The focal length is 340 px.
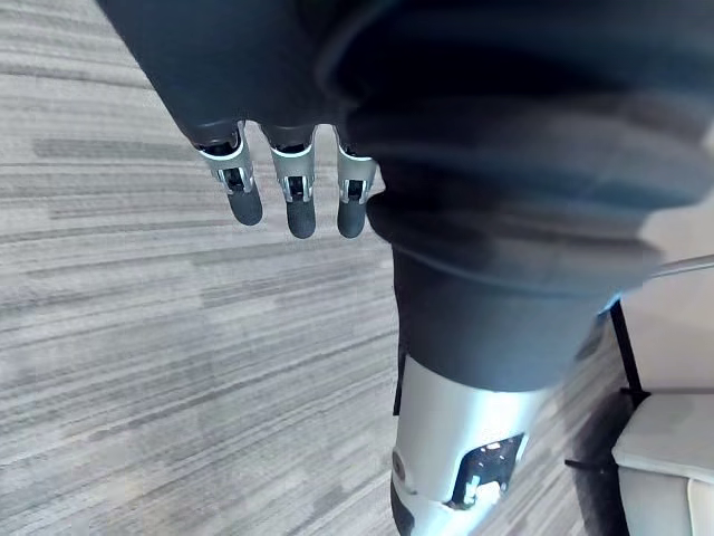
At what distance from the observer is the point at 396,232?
0.07 m

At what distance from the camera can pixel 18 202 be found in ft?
1.51

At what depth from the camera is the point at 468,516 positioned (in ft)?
0.29

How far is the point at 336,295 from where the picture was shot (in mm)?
741

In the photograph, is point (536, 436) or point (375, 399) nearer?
point (375, 399)

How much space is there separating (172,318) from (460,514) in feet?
1.89

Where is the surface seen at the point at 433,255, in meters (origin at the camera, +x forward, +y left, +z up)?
(0.060, -0.012, 0.004)

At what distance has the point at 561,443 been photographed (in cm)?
118.1

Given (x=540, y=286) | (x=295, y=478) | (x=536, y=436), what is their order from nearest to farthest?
(x=540, y=286)
(x=295, y=478)
(x=536, y=436)

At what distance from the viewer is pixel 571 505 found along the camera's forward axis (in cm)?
115.7

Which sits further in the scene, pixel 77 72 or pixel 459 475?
pixel 77 72

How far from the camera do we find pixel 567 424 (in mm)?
1221

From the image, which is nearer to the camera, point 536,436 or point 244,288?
point 244,288

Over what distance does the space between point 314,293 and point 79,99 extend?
19.53 inches

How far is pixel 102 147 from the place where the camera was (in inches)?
20.82

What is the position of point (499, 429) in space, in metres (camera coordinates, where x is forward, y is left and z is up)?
(0.074, -0.030, -0.033)

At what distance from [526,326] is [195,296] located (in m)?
0.61

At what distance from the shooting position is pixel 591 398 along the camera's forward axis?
1.36m

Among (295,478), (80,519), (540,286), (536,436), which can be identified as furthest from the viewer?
(536,436)

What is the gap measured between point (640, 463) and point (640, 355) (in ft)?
2.32

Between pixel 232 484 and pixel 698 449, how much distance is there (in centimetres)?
122.4

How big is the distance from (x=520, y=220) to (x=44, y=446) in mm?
634

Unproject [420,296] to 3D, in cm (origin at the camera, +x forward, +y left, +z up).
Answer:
(6.8, -1.1, -0.3)
